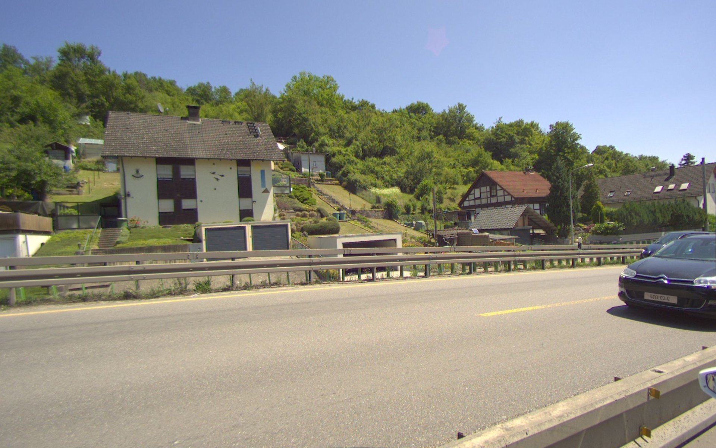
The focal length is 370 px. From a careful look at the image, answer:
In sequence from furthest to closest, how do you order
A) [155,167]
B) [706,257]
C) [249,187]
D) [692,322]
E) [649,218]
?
1. [649,218]
2. [249,187]
3. [155,167]
4. [706,257]
5. [692,322]

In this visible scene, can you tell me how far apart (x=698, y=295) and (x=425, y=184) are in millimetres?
49798

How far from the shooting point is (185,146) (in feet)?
104

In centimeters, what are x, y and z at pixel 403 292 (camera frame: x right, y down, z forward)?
(95, 140, 817)

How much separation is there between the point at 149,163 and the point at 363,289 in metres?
28.5

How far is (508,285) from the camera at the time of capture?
9389 millimetres

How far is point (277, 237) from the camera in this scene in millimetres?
26689

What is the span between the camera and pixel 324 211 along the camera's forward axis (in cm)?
3637

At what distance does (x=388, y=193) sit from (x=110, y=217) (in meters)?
34.6

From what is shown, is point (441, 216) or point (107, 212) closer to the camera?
point (107, 212)

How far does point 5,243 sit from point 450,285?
2491cm

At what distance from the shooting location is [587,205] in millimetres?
52575

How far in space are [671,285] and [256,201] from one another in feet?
103

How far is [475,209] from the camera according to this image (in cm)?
5166

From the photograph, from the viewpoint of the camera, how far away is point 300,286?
353 inches

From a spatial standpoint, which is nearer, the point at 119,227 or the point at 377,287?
the point at 377,287

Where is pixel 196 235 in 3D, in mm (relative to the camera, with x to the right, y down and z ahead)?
(-11568, 613, 25833)

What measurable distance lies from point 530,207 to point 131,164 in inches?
1477

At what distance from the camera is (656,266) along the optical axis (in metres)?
7.22

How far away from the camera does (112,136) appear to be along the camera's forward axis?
1186 inches

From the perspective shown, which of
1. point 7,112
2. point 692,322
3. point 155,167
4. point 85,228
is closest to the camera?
point 692,322

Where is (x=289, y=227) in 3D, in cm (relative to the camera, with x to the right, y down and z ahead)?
(-636, 8, 3280)

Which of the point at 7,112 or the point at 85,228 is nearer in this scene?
the point at 85,228
